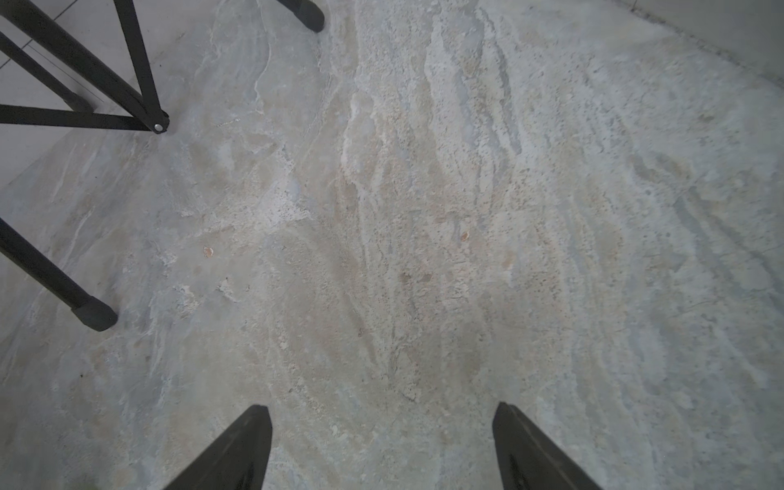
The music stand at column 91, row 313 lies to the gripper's left.
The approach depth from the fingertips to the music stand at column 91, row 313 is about 0.110 m.
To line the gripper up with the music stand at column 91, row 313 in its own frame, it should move 0.227 m to the left and 0.043 m down.
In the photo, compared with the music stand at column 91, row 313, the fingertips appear lower.
